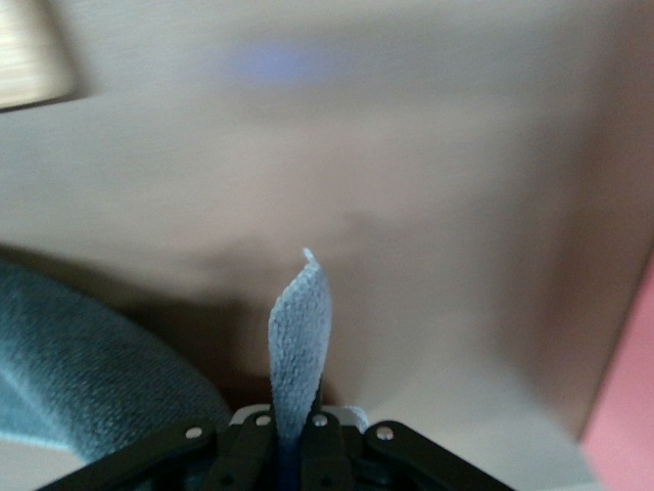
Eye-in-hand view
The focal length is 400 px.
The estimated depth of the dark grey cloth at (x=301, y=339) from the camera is 12.3 centimetres.
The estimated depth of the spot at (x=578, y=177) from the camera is 18.7 centimetres.
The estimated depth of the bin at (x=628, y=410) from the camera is 23.8 centimetres.
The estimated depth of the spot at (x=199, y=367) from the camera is 21.9 centimetres.
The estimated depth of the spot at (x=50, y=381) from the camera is 15.7 centimetres.
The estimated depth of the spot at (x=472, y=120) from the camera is 16.9 centimetres.
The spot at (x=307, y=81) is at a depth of 15.6 centimetres.
